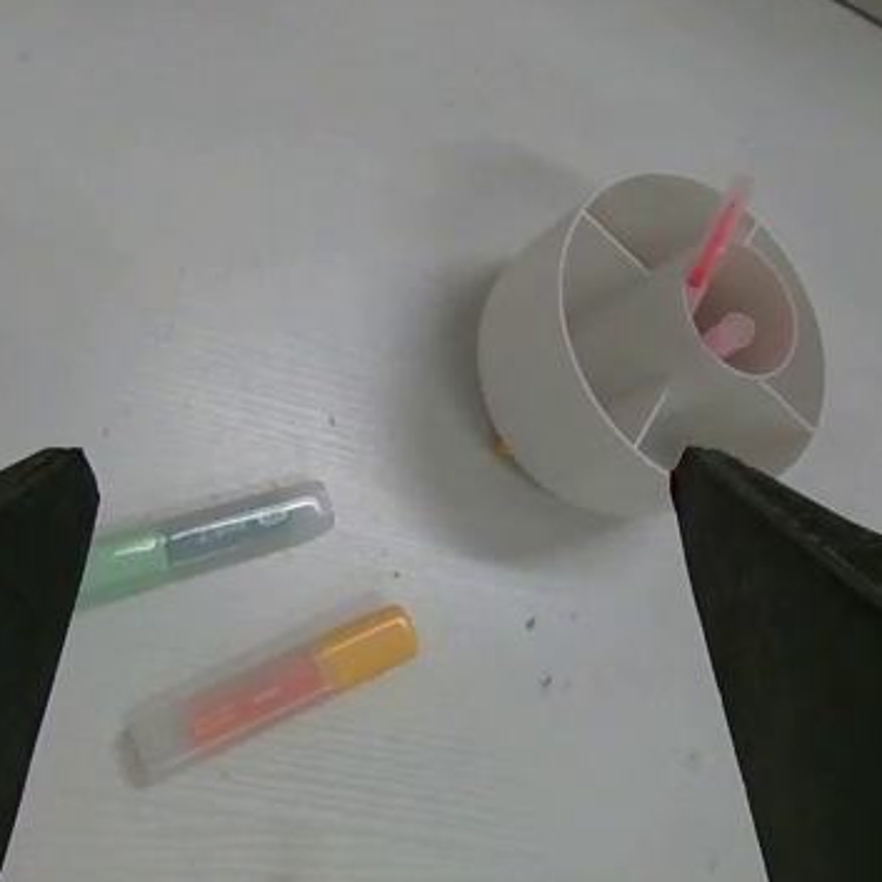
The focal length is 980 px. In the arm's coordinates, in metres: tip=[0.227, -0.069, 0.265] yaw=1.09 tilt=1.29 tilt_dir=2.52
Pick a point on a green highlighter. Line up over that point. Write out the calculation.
Green highlighter: at (141, 558)
Where the gripper would land: (114, 627)
Gap right in the image ~ 0.005 m
Gap up in the image ~ 0.024 m
Image right, in the arm's axes = (cos(yaw), sin(yaw)) = (cos(1.09), sin(1.09)) = (0.462, 0.887)
Image up, in the arm's axes = (-sin(yaw), cos(yaw)) = (-0.887, 0.462)
Move = gap right * image right + gap up * image up = 0.005 * (0.462, 0.887) + 0.024 * (-0.887, 0.462) = (-0.019, 0.016) m
Goal = tip + move = (0.227, -0.069) + (-0.019, 0.016) = (0.208, -0.053) m
Length of the move = sqrt((-0.019)**2 + 0.016**2) = 0.025 m
Lined up before the move (within 0.02 m)? 0.025 >= 0.02, so no
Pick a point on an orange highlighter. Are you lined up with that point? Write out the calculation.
Orange highlighter: at (173, 733)
Where the gripper would land: (114, 627)
Gap right in the image ~ 0.024 m
Gap up in the image ~ -0.038 m
Image right, in the arm's axes = (cos(yaw), sin(yaw)) = (cos(1.09), sin(1.09)) = (0.462, 0.887)
Image up, in the arm's axes = (-sin(yaw), cos(yaw)) = (-0.887, 0.462)
Move = gap right * image right + gap up * image up = 0.024 * (0.462, 0.887) + (-0.038) * (-0.887, 0.462) = (0.045, 0.004) m
Goal = tip + move = (0.227, -0.069) + (0.045, 0.004) = (0.272, -0.065) m
Length of the move = sqrt(0.045**2 + 0.004**2) = 0.045 m
Lined up (within 0.02 m)? 0.045 >= 0.02, so no
